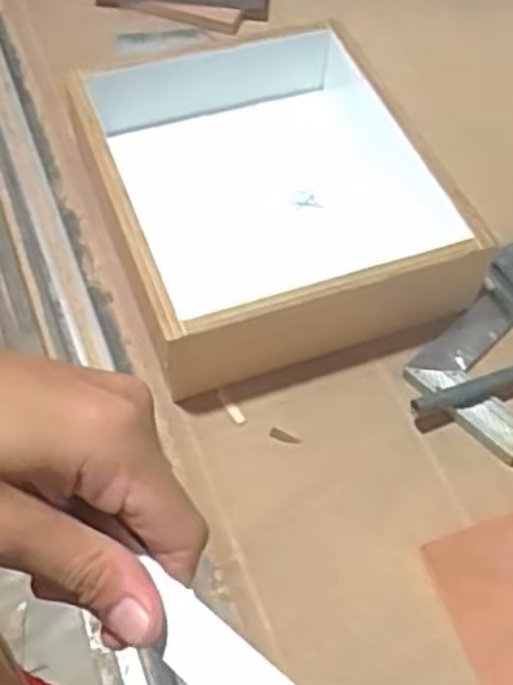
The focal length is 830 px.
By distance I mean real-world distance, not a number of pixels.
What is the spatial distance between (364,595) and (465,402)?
214mm

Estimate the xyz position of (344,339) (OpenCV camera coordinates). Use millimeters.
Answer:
(92, -3, 868)

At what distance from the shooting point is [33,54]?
111.7 centimetres

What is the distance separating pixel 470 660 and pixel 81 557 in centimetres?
55.1

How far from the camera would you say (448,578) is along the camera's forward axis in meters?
0.751

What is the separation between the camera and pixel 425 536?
0.772 metres

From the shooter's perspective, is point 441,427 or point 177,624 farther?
point 441,427

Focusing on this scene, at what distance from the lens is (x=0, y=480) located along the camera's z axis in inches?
10.46

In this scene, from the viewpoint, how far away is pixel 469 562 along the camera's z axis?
0.752 metres

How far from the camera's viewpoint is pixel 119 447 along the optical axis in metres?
0.269

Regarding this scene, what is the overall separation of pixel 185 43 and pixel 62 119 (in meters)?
0.196

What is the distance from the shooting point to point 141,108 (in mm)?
1033

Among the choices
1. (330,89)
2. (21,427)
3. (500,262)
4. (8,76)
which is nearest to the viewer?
(21,427)

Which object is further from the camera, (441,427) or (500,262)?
(500,262)

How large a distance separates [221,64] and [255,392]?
41.2cm

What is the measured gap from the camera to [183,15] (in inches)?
45.80

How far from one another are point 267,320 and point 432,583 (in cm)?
28.2

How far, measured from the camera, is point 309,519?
78.6 cm

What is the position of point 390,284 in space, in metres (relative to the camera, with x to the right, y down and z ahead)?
(0.133, -0.058, 0.827)

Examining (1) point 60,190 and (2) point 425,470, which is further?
(1) point 60,190

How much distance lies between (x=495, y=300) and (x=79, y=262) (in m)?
0.473

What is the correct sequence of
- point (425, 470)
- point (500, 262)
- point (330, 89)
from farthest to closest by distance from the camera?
point (330, 89), point (500, 262), point (425, 470)

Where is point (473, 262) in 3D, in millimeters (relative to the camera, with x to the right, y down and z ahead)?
(222, -82, 850)
